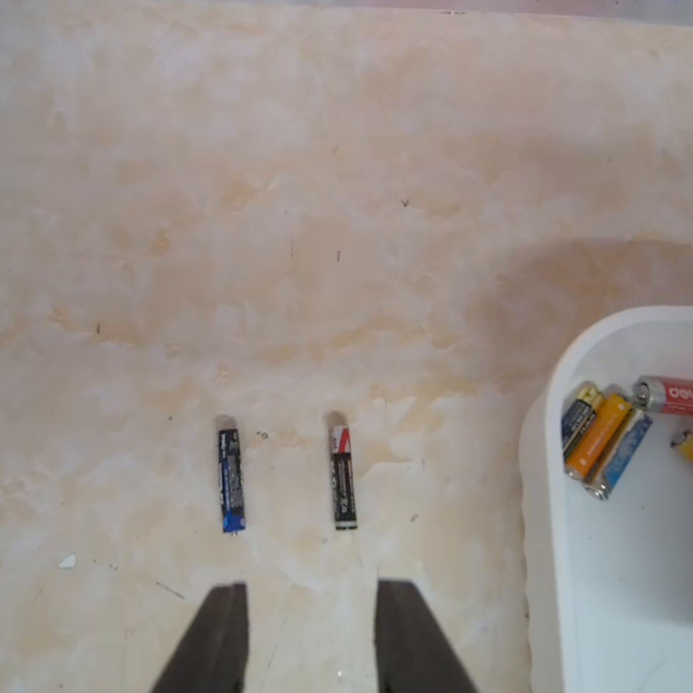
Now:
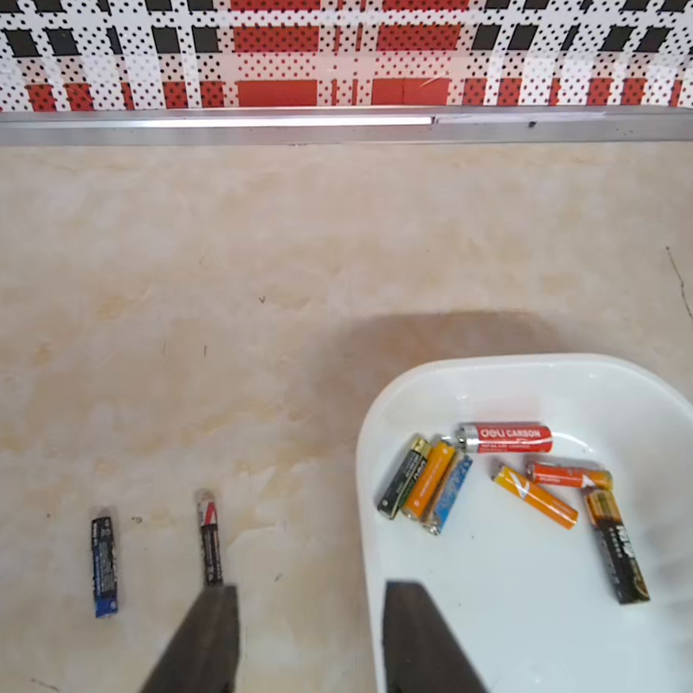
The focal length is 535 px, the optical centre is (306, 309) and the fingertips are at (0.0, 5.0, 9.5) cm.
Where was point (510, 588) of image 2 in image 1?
[681, 572]
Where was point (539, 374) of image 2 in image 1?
out of view
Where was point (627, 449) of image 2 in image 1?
out of view
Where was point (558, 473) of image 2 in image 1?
out of view
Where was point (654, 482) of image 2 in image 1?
out of view
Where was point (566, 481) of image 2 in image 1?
out of view
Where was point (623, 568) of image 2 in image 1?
out of view
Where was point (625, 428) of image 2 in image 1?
out of view
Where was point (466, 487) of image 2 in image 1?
[642, 451]
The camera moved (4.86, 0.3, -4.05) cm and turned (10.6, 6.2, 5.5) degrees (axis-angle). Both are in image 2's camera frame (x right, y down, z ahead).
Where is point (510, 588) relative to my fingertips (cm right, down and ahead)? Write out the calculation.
In image 1: (681, 572)
Lens distortion: small
Corrected for the turn = (681, 572) rotated by (-10.6, -6.2, -5.5) degrees = (662, 645)
Shift in x = 662 − 510 = 152 px
Pixels from centre = 662 − 306 = 356 px
Depth = (focal length × move right − pixels from centre × move ahead) / shift = (535 × 4.86 − 356 × (-4.05)) / 152 = (2600.1 − (-1441.8)) / 152 = 4041.9 / 152 = 26.6 cm
Right of the camera ≈ 10.1 cm
Down from the camera ≈ 13.0 cm
From the fingertips = (right, down, depth) − fingertips = (10.1, 13.0, 26.6) − (0.0, 5.0, 9.5) = (10.1, 8.0, 17.1) cm
If I closed now, would that point be between the fingertips? no
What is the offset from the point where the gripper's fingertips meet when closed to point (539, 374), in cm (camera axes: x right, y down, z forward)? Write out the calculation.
In image 1: out of view, so can't triangulate
Depth by eye ≈ 26.4 cm
Right of the camera ≈ 11.5 cm
Down from the camera ≈ 3.0 cm
From the fingertips = (right, down, depth) − fingertips = (11.5, 3.0, 26.4) − (0.0, 5.0, 9.5) = (11.5, -2.0, 16.9) cm
If I closed now, would that point be between the fingertips? no
